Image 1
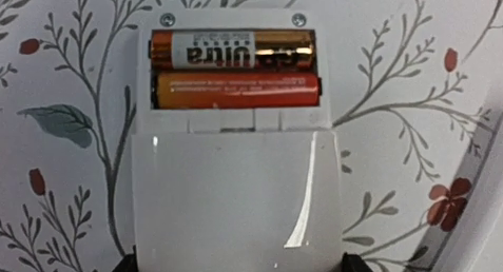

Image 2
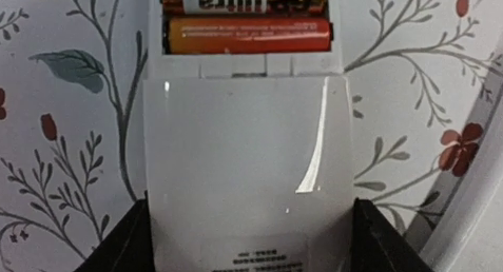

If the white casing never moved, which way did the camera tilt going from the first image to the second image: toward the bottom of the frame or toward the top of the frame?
Toward the bottom of the frame
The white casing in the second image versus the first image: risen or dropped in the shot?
Risen
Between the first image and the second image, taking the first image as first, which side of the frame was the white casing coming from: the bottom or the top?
The bottom
